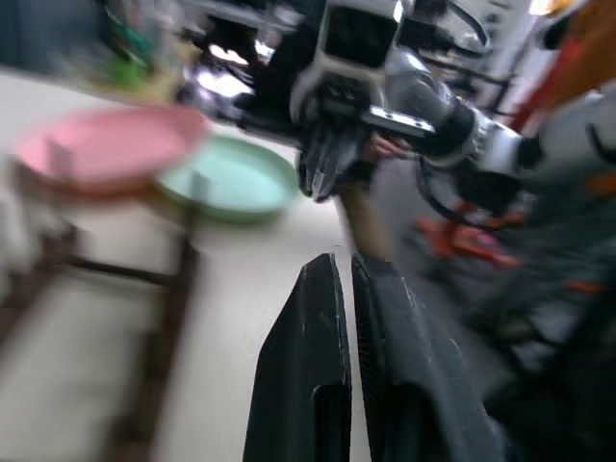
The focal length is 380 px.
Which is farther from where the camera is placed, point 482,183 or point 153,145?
point 153,145

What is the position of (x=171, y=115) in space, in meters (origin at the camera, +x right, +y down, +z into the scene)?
(-0.183, -0.156, 0.505)

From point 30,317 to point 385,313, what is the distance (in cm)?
27.8

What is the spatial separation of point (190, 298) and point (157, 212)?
0.126 meters

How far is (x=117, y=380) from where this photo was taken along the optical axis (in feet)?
0.774

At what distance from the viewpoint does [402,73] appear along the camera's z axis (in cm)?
31.3

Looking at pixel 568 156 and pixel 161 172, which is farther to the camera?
pixel 161 172

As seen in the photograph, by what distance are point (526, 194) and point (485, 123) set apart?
8.2cm

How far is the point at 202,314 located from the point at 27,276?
13.2 centimetres

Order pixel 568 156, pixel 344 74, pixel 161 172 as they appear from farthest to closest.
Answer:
pixel 161 172
pixel 568 156
pixel 344 74

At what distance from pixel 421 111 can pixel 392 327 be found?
1.003 feet

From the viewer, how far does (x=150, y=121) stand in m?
0.504

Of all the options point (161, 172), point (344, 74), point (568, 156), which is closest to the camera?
point (344, 74)

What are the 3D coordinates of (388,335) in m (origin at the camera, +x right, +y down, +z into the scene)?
(0.013, 0.017, 0.063)

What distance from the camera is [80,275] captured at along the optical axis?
294 mm

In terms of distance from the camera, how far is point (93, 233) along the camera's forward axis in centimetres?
33.7

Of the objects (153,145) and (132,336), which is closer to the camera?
(132,336)

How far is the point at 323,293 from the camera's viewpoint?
7.6 cm

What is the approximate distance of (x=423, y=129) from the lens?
0.265 meters

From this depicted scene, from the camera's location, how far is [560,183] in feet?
1.118

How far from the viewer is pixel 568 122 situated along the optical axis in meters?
0.318

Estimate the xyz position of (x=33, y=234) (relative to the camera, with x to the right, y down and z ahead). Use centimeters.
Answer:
(-23.1, 0.1, 31.5)

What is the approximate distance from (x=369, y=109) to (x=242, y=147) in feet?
1.134
